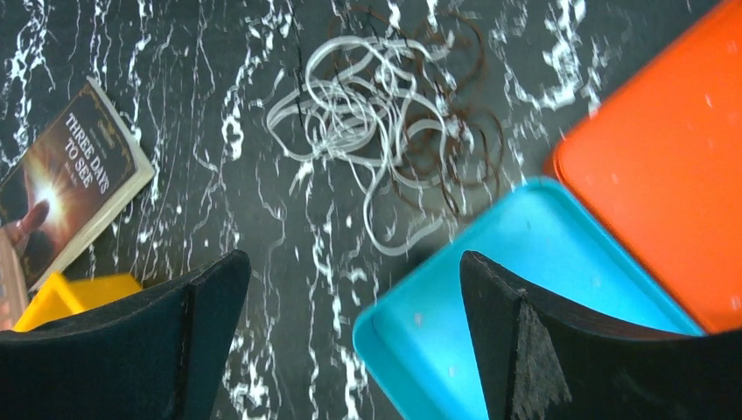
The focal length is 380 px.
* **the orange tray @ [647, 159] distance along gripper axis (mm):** 120
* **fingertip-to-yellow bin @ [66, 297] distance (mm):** 325
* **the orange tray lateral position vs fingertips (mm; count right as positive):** 210
